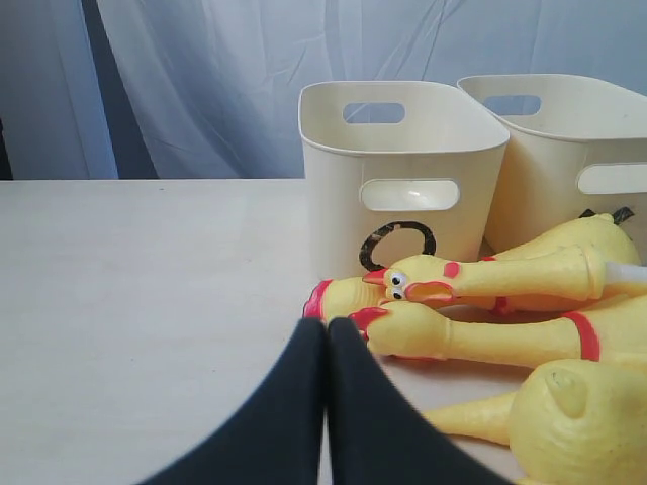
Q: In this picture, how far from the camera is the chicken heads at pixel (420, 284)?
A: 35.5 centimetres from the camera.
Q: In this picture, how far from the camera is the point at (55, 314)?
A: 43.3 centimetres from the camera.
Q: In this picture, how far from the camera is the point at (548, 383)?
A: 25.5 centimetres from the camera.
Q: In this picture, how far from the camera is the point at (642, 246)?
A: 48.5 centimetres from the camera.
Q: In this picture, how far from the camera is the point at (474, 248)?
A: 44.2 centimetres from the camera.
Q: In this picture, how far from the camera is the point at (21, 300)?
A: 45.2 centimetres from the camera.
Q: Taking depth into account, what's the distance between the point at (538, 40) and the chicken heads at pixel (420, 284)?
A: Around 56.6 centimetres, point to point.
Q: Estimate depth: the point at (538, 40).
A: Looks like 75.2 centimetres.
